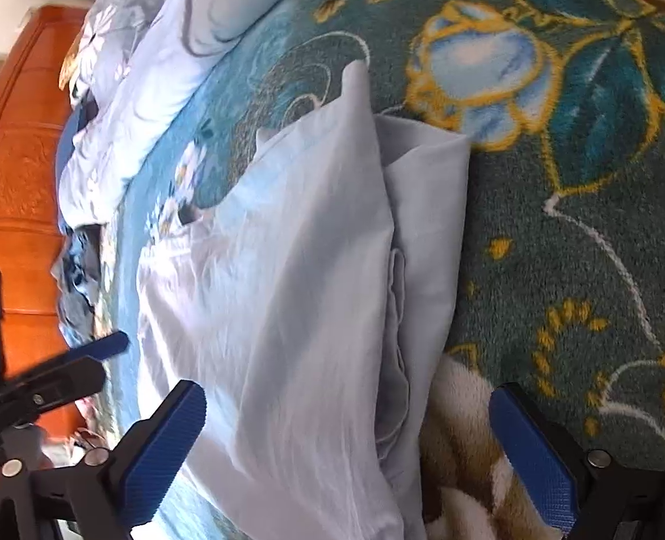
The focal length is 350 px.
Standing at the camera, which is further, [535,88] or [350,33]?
[350,33]

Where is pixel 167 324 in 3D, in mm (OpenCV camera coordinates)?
(-143, 47, 277)

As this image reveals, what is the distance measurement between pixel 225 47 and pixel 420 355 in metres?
0.317

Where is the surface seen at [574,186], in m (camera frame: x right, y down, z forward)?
(0.073, -0.026, 0.086)

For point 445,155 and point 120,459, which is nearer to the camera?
point 120,459

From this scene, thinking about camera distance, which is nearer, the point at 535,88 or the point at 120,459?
the point at 120,459

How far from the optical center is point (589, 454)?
0.192 ft

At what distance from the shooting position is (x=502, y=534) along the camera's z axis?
84 mm

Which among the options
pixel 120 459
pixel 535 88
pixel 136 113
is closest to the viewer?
pixel 120 459

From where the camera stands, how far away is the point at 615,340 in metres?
0.073

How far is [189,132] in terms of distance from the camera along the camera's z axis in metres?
0.332

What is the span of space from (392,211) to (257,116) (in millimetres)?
156

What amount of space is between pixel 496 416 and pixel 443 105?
11.4 cm

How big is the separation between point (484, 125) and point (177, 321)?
10.14 inches

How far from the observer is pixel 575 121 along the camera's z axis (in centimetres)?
8.5

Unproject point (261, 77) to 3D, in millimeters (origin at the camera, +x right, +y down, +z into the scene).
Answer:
(-55, -147, 235)

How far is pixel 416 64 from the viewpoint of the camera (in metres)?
0.133

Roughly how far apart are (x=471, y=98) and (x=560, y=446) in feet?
0.389

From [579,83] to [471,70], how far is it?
44 mm

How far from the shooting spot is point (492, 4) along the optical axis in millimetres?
105

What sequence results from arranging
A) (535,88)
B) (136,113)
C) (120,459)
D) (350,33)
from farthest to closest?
(136,113), (350,33), (535,88), (120,459)

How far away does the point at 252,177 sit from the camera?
188 millimetres

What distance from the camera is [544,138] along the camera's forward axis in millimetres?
93
